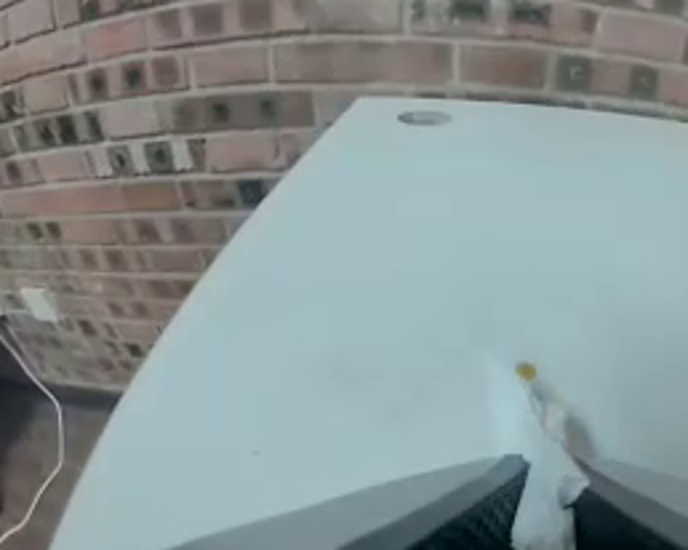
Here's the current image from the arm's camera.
Q1. Can you estimate how far pixel (270, 249) is from pixel (518, 180)? (in cm)
A1. 18.0

Q2. Relative to the camera, is pixel (518, 180) farther off than pixel (606, 28)?
A2. nope

Q3. Camera distance of pixel (169, 276)? (in cm)
A3. 79.9

